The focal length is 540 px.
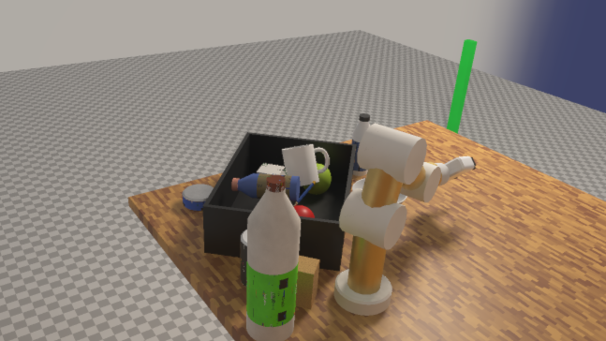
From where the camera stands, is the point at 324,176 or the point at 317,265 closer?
the point at 317,265

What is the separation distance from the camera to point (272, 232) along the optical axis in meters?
0.847

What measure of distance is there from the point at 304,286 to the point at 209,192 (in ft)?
1.435

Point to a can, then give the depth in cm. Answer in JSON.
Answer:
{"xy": [196, 197], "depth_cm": 132.1}

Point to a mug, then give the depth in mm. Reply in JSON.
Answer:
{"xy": [303, 163], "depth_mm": 1307}

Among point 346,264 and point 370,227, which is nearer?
point 370,227

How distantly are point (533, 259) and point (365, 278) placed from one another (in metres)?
0.460

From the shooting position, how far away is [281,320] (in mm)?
936

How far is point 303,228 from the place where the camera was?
1.114 m

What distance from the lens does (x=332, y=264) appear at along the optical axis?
1146 millimetres

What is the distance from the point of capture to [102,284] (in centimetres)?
247.2

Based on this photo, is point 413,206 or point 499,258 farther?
point 413,206

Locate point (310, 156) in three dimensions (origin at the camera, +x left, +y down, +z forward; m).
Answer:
(-0.019, -0.033, 1.316)

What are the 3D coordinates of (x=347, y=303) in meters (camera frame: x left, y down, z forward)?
(-0.085, 0.255, 1.030)

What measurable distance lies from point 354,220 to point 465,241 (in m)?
0.439

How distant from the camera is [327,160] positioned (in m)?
1.357

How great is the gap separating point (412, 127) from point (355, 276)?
977mm

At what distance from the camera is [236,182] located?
1.234m

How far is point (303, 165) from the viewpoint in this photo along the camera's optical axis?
130.7 cm

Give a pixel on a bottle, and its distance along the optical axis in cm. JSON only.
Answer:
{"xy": [258, 185], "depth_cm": 121.2}
